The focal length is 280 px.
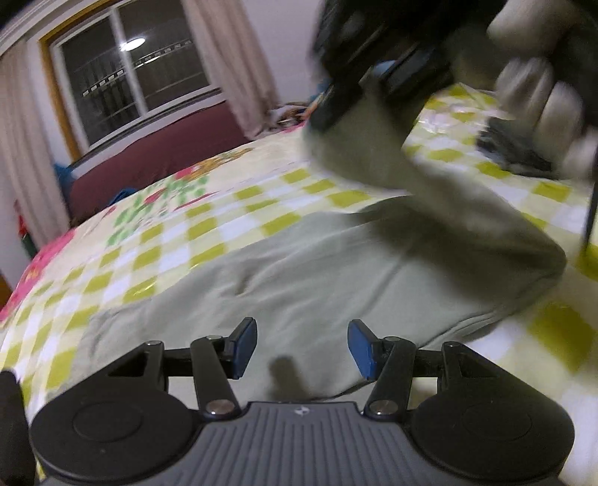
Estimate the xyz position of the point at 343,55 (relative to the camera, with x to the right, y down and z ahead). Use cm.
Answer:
(2.3, -10.8, 11.8)

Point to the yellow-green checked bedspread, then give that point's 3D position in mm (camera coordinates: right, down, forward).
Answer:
[157, 243], at (-265, -29, 470)

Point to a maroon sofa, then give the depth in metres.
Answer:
(157,157), 1.824 metres

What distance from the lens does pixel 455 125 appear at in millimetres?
542

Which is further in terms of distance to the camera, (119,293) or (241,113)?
(241,113)

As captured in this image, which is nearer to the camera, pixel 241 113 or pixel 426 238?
pixel 426 238

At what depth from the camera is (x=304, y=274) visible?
231 millimetres

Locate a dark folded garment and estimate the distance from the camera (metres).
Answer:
(512, 146), 0.330 metres

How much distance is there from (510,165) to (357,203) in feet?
0.887

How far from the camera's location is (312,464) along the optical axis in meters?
0.043

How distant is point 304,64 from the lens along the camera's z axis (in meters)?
1.964

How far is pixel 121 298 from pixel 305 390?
12.40 inches

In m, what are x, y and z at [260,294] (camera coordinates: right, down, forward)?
(-0.034, 0.029, 0.234)

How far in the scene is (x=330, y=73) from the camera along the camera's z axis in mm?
130

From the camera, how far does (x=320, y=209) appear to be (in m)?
0.402

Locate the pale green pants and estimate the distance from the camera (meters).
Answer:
(307, 277), 0.229 meters

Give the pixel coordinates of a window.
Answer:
(138,71)

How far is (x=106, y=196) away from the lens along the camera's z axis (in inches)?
68.74

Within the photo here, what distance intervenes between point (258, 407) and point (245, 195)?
21.16 inches

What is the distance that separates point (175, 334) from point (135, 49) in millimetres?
2749

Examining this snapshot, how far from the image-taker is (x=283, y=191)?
53.0 cm
